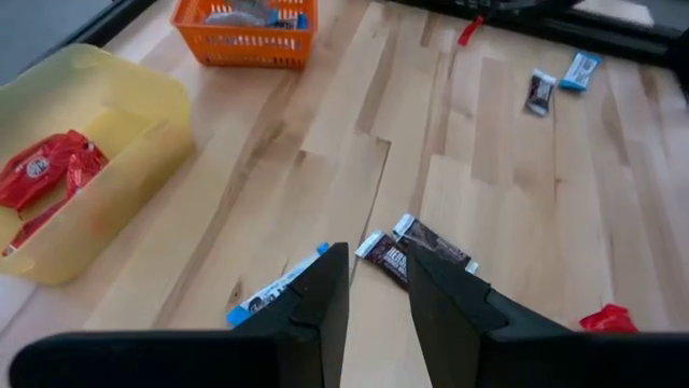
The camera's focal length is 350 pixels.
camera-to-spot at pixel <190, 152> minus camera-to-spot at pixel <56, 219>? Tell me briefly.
Around 11.5 centimetres deeper.
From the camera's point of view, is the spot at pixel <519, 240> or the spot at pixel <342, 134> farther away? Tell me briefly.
The spot at pixel <342, 134>, I'd say.
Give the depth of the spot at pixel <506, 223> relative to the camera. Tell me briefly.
Looks like 33.0 centimetres.
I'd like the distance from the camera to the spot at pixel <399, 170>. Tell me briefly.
Looks like 35.2 centimetres.
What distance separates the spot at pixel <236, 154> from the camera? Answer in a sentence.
I'd estimate 34.3 centimetres.
